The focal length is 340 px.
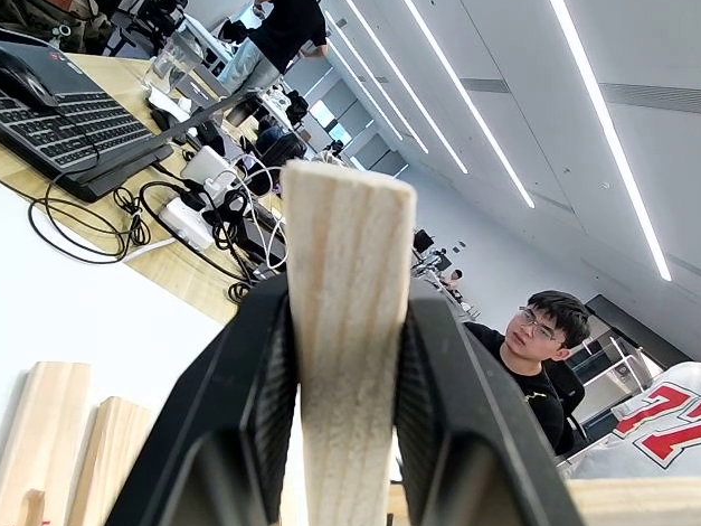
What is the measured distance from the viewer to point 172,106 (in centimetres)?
94.0

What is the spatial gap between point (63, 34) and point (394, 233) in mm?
1909

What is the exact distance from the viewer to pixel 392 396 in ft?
0.253

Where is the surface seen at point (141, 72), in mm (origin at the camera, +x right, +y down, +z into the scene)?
(-617, -562, 1003)

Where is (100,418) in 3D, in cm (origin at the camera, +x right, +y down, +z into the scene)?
(-18.8, 11.7, 24.9)

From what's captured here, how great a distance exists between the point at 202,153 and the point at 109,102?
8.43 inches

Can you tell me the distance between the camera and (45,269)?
31.7 cm

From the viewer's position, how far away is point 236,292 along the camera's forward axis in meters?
0.566

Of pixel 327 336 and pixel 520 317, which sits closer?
pixel 327 336

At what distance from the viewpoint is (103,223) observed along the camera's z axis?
0.431 meters

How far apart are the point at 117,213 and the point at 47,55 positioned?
38.3 centimetres

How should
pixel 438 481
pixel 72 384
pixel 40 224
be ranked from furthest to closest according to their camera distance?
pixel 40 224, pixel 72 384, pixel 438 481

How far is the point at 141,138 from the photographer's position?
64.7cm

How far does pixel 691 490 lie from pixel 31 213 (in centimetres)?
52.1

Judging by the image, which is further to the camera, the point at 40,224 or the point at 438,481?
the point at 40,224

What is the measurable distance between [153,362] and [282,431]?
1.100 ft

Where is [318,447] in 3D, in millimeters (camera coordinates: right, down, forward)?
(-8, 46, 83)

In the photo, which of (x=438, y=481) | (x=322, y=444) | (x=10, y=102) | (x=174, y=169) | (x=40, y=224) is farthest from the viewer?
(x=174, y=169)

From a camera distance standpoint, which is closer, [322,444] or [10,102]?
[322,444]

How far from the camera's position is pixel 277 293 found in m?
0.079

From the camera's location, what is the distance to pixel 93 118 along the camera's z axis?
0.555 m

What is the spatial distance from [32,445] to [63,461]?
0.021m

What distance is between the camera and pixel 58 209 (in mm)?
376
